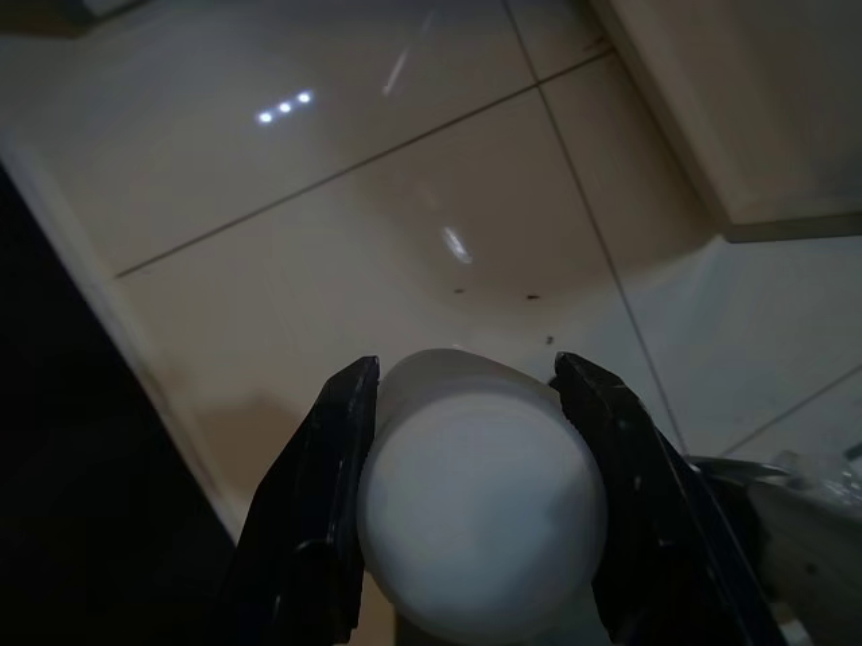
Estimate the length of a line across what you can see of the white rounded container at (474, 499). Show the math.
True size ≈ 3.4 cm
Edge pixels: (361, 478), (607, 524)
Size in the image = √((607 − 361)² + (524 − 478)²) = 250 px
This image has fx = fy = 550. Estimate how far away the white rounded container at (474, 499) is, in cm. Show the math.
Distance from the camera = focal length × true size / size in the image = 550 × 3.4 / 250 = 7.5 cm
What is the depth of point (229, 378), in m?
0.606
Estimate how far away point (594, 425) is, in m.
0.086
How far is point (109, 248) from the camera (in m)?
0.572
